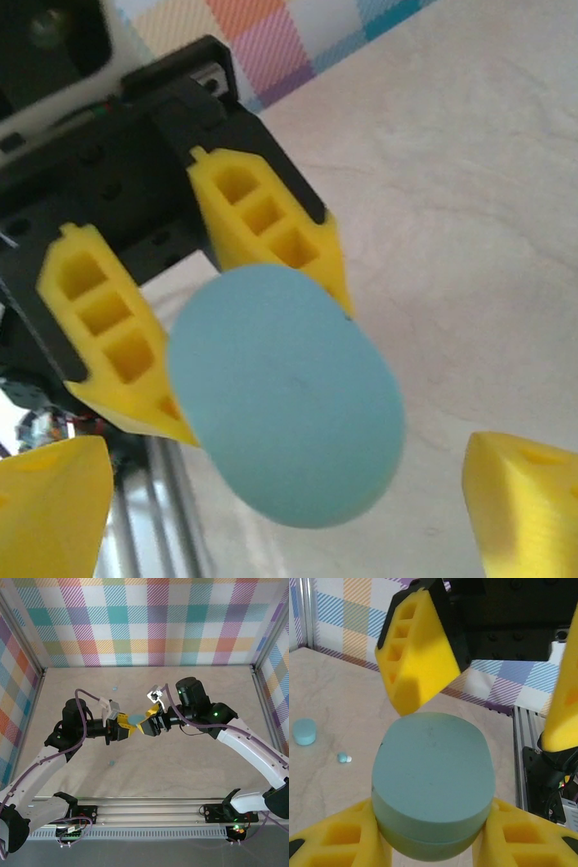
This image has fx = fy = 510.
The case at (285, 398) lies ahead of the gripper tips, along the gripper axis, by 1.0 cm.
